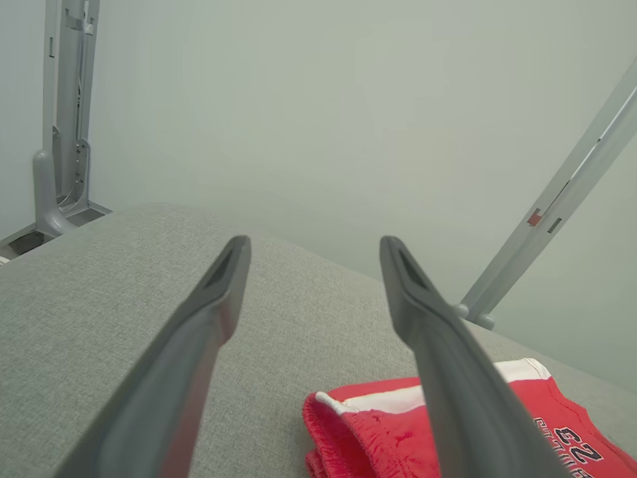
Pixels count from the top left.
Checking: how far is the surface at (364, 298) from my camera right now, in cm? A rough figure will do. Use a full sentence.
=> Relative to the camera, the surface at (364, 298) sits at a depth of 40 centimeters.
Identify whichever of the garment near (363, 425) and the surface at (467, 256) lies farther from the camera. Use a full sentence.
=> Between the surface at (467, 256) and the garment near (363, 425), the one that lies farther from the camera is the surface at (467, 256).
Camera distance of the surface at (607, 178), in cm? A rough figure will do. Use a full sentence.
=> The surface at (607, 178) has a depth from the camera of 60 centimeters.
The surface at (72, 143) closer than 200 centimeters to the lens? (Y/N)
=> Y
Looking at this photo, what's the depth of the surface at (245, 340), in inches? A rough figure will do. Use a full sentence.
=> The surface at (245, 340) appears at a camera distance of 11 inches.
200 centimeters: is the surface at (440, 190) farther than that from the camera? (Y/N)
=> N
